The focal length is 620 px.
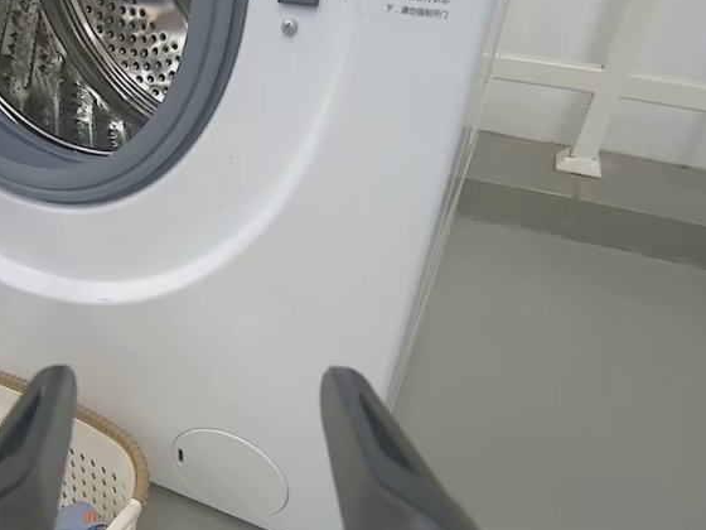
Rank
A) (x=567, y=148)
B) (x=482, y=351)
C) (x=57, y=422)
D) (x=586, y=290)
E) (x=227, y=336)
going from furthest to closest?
(x=567, y=148) > (x=586, y=290) > (x=482, y=351) > (x=227, y=336) > (x=57, y=422)

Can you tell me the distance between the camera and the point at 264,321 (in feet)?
1.351

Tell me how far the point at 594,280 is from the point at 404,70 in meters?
0.793

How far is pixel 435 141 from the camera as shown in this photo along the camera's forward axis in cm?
32.6

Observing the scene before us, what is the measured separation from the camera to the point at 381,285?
0.375 metres

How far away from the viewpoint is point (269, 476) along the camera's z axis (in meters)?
0.492

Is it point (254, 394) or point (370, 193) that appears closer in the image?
point (370, 193)

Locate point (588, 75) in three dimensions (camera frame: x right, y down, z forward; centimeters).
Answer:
(34.4, -28.7, 108.2)

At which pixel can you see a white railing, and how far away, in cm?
[632, 83], 107.9 cm

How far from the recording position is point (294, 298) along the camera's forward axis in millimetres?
396

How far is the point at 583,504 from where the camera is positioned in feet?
2.163

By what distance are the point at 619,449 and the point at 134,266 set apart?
1.803 feet

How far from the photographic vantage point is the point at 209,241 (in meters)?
0.405

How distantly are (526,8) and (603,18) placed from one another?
0.109 m

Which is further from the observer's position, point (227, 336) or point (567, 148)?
point (567, 148)

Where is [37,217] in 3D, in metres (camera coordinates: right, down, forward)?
(-0.236, -0.037, 0.438)

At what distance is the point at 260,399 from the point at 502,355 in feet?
1.511

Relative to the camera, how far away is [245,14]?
33.4 centimetres
